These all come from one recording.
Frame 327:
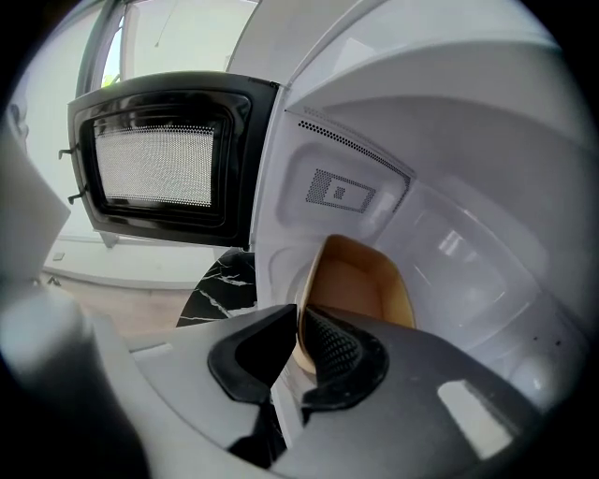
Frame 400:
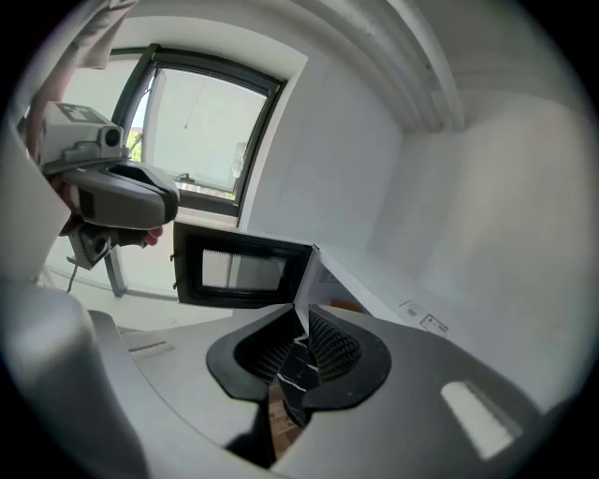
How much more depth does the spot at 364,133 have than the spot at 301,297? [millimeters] 259
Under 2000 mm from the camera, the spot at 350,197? Yes
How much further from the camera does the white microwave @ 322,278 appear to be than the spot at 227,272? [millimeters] 131
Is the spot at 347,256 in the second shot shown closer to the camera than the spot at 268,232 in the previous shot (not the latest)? No
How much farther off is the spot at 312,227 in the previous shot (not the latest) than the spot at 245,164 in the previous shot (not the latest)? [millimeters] 104
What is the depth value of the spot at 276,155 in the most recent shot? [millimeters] 574
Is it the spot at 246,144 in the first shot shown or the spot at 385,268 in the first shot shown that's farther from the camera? spot at 385,268 in the first shot shown
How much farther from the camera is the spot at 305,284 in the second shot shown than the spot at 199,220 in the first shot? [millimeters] 237
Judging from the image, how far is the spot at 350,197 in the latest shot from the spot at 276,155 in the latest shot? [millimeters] 515
